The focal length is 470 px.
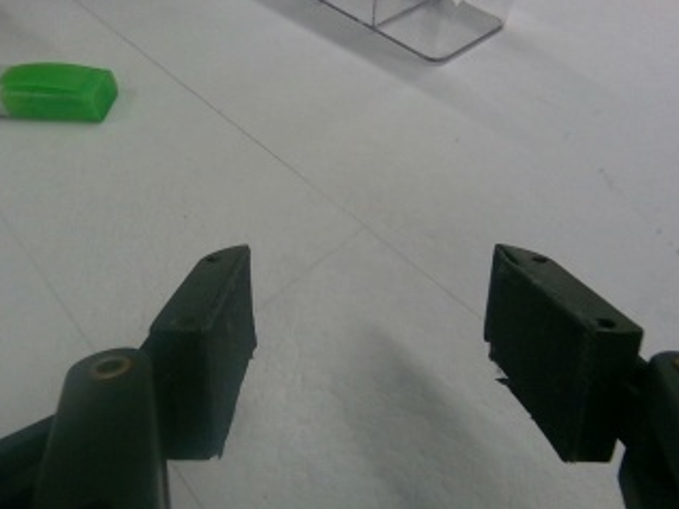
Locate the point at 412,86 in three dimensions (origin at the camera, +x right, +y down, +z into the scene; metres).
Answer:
(0.033, -0.077, 0.215)

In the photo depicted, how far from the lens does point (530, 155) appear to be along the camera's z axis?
0.190m

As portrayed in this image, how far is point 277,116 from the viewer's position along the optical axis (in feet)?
0.659

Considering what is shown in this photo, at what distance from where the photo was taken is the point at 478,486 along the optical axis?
0.393ft

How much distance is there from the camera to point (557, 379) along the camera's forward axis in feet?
0.249

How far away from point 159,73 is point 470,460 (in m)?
0.207

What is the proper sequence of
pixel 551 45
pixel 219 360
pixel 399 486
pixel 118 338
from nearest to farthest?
1. pixel 219 360
2. pixel 399 486
3. pixel 118 338
4. pixel 551 45

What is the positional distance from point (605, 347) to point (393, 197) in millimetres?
114

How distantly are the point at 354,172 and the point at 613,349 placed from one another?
5.05 inches

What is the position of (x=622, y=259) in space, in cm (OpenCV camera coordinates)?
(9.7, 0.2, 16.1)

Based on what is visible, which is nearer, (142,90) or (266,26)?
(142,90)

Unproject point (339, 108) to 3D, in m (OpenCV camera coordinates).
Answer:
(0.000, -0.065, 0.205)

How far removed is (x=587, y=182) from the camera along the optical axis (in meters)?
0.182

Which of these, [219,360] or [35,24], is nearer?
[219,360]

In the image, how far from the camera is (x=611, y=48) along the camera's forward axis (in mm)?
237

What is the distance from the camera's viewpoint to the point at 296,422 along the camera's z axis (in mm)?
128

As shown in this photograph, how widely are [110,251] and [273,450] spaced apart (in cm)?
8.9

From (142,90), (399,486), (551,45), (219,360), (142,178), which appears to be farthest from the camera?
(551,45)

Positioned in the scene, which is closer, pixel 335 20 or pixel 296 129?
pixel 296 129

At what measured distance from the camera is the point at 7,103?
19.0 centimetres

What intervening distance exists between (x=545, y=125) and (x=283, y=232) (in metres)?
0.123

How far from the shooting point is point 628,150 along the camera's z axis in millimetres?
193

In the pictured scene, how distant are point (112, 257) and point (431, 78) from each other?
6.28 inches
